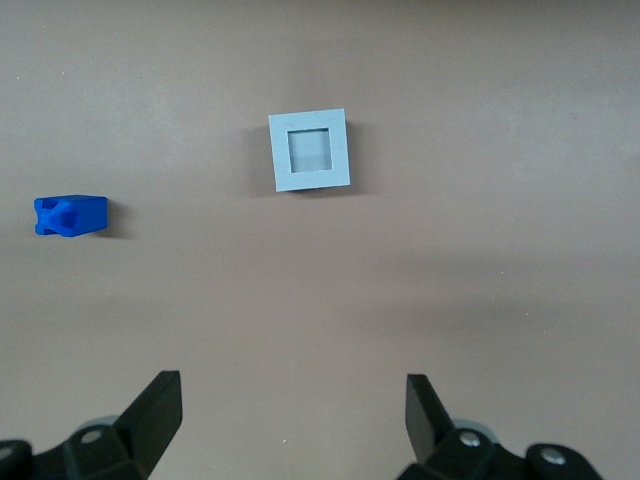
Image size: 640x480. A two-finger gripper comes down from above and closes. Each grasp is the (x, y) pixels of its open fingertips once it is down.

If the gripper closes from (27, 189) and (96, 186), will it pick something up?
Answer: No

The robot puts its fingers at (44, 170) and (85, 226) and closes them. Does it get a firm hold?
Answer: No

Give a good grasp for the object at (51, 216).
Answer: [[52, 243], [74, 188]]

